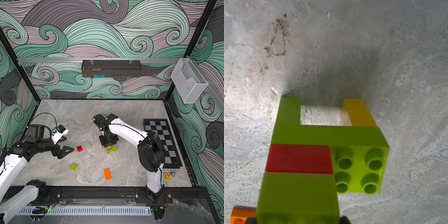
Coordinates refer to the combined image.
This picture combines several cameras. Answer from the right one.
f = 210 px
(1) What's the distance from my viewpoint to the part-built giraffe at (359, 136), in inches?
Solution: approx. 4.9 in
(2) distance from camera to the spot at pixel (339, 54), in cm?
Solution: approx. 15.4 cm
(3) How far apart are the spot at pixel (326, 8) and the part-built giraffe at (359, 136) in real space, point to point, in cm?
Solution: approx. 7.9 cm
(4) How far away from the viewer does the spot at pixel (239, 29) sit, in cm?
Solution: approx. 13.4 cm
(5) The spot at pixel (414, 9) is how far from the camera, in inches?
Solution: approx. 5.9 in
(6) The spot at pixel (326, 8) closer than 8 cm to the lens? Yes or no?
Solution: no
